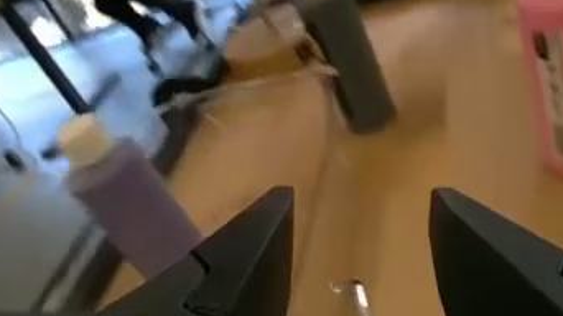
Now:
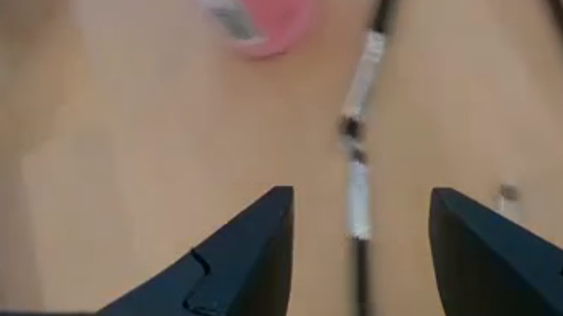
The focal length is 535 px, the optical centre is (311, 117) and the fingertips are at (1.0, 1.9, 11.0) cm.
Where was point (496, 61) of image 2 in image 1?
out of view
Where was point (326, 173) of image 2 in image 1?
out of view
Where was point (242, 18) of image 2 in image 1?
out of view
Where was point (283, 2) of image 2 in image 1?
out of view
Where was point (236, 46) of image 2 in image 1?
[555, 163]
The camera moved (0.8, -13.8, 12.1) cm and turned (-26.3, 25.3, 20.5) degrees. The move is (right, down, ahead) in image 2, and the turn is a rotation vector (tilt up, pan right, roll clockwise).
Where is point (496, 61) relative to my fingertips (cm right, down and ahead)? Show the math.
In image 1: out of view, so can't triangulate
Depth ≈ 22.5 cm
Right of the camera = (x - centre x) * depth / focal length = (496 - 311) * 22.5 / 535 = 7.8 cm
Down from the camera = (y - centre y) * depth / focal length = (61 - 117) * 22.5 / 535 = -2.4 cm
From the fingertips = (right, down, depth) - fingertips = (7.8, -2.4, 22.5) - (1.0, 1.9, 11.0) = (6.8, -4.3, 11.5) cm
Would closing now pinch that exact spot? no
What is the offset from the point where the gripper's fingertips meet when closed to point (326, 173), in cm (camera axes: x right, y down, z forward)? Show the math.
In image 1: out of view, so can't triangulate
Depth ≈ 22.7 cm
Right of the camera = (x - centre x) * depth / focal length = (326 - 311) * 22.7 / 535 = 0.6 cm
Down from the camera = (y - centre y) * depth / focal length = (173 - 117) * 22.7 / 535 = 2.4 cm
From the fingertips = (right, down, depth) - fingertips = (0.6, 2.4, 22.7) - (1.0, 1.9, 11.0) = (-0.4, 0.5, 11.7) cm
Would closing now pinch that exact spot? no
